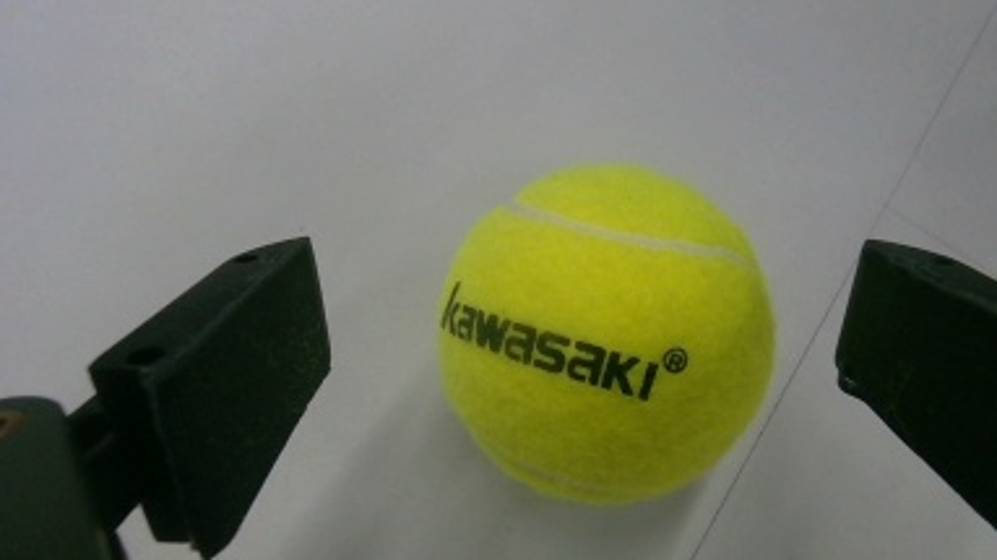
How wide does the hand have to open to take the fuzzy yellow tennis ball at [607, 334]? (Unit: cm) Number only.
5.8
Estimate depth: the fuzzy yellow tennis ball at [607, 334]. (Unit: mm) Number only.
85
